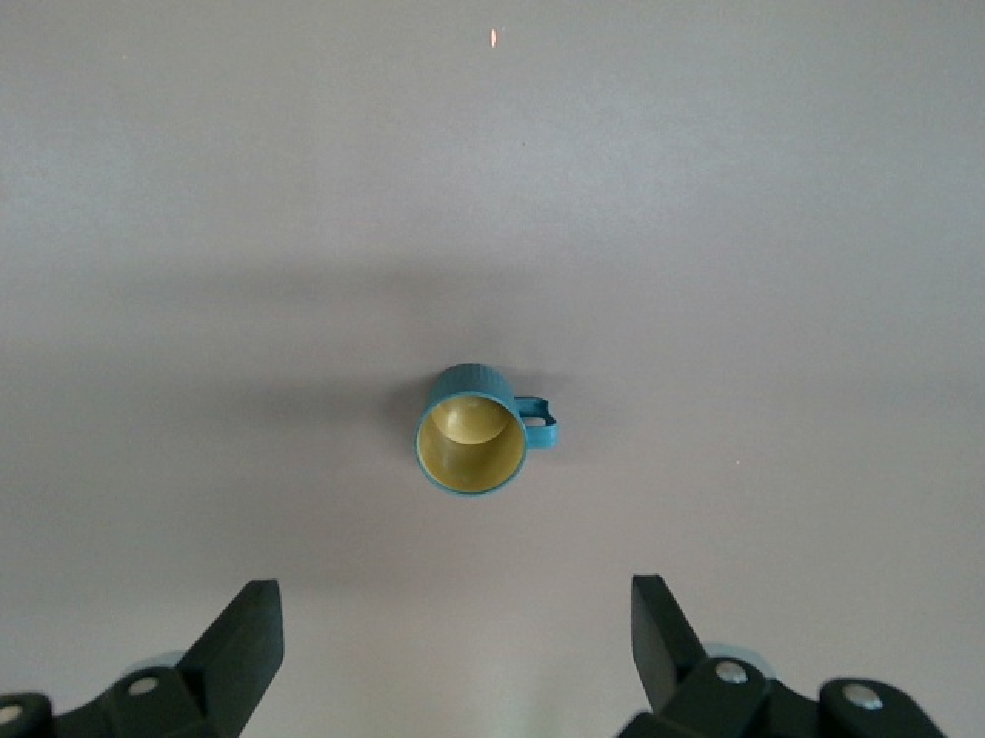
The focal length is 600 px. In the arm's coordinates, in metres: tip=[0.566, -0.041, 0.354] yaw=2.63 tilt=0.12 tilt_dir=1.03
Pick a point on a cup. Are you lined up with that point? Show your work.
Cup: at (477, 431)
Where the gripper would land: (480, 342)
Gap right in the image ≈ -0.003 m
Gap up in the image ≈ -0.078 m
Image right, in the arm's axes = (cos(yaw), sin(yaw)) = (cos(2.63), sin(2.63)) = (-0.872, 0.490)
Image up, in the arm's axes = (-sin(yaw), cos(yaw)) = (-0.490, -0.872)
Move = gap right × image right + gap up × image up = -0.003 × (-0.872, 0.490) + (-0.078) × (-0.490, -0.872) = (0.041, 0.067) m
Target = tip + move = (0.566, -0.041) + (0.041, 0.067) = (0.607, 0.026) m
Distance to move = √(0.041² + 0.067²) = 0.079 m
Lined up (within 0.02 m)? 0.079 ≥ 0.02, so no
